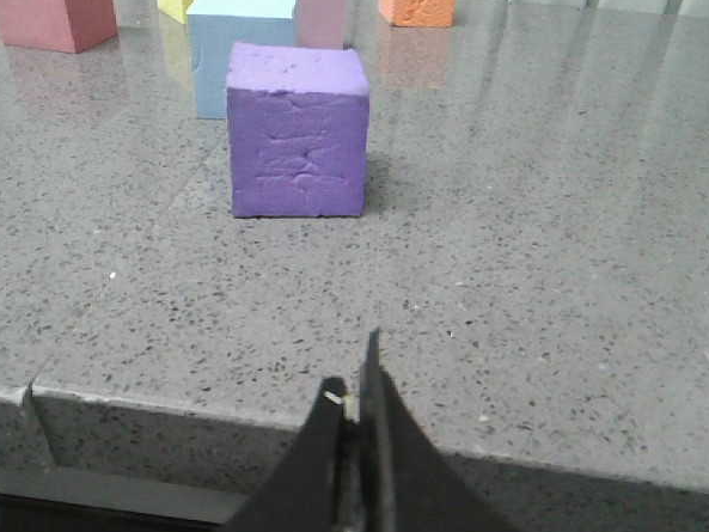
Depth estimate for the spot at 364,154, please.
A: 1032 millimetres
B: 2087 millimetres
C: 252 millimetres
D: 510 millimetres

C: 252 millimetres

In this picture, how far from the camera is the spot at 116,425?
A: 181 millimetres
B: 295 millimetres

A: 181 millimetres

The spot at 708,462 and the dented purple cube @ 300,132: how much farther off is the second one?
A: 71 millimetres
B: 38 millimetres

A: 71 millimetres

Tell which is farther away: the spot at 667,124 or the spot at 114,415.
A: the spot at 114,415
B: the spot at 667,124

B: the spot at 667,124

